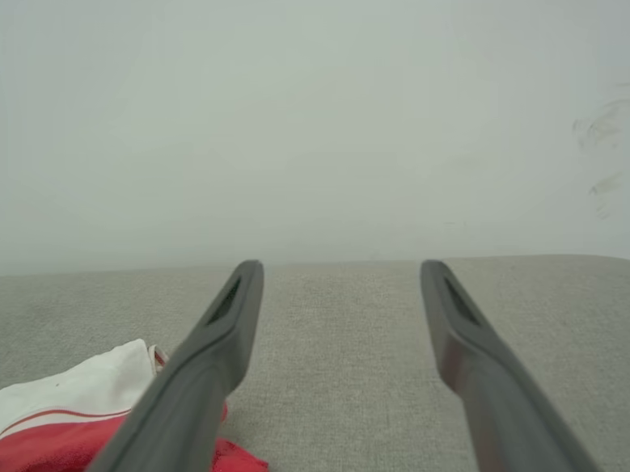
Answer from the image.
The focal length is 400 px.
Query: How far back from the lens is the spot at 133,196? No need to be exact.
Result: 0.67 m
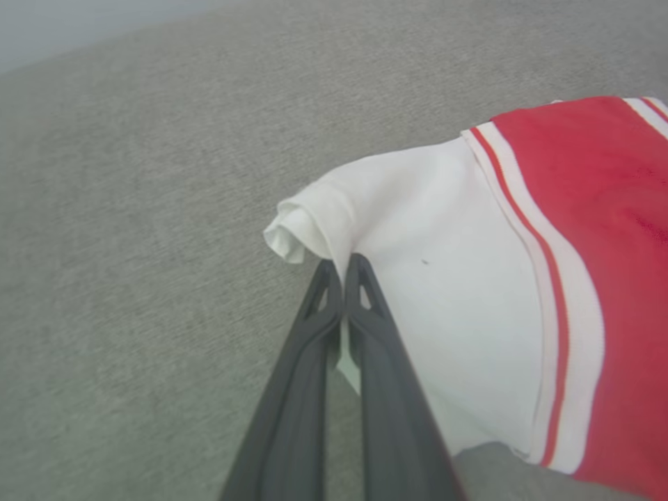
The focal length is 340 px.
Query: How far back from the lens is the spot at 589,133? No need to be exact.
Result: 0.16 m
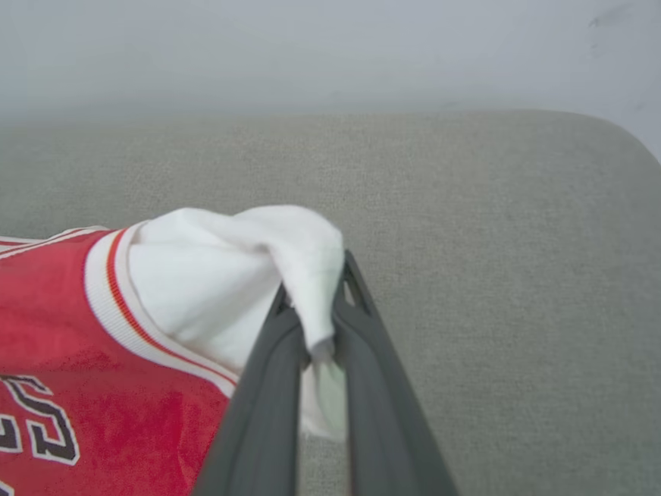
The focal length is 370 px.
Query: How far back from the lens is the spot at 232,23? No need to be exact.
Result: 0.48 m
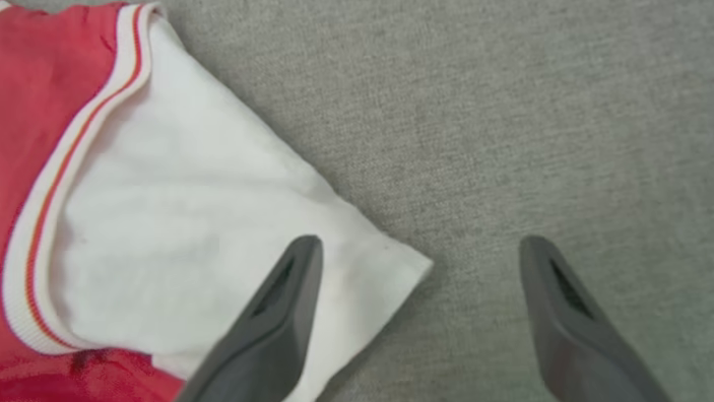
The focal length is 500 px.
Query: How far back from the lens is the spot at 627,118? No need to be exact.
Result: 0.13 m
